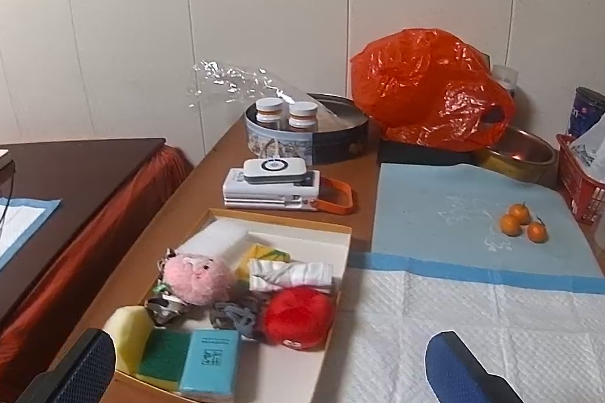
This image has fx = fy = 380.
Question: Turned a quarter turn clockwise, would the red plush ball sit above the green scrub sponge located at (x=167, y=368) in the picture?
Answer: no

Question: If arms enter from the left and right edges of the photo and the nearer arm always does the grasp, should the left arm take the pink plush?
Answer: yes

